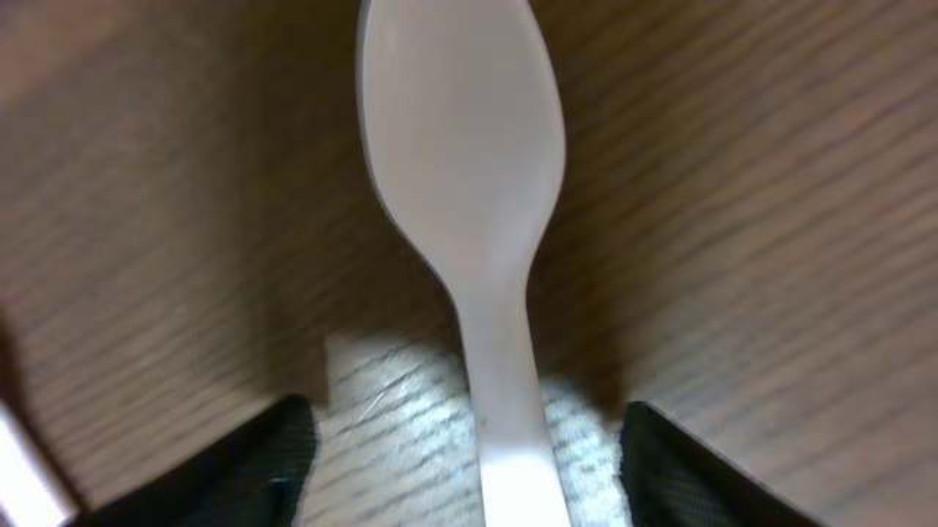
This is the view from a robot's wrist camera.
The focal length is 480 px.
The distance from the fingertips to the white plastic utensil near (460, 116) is 62mm.
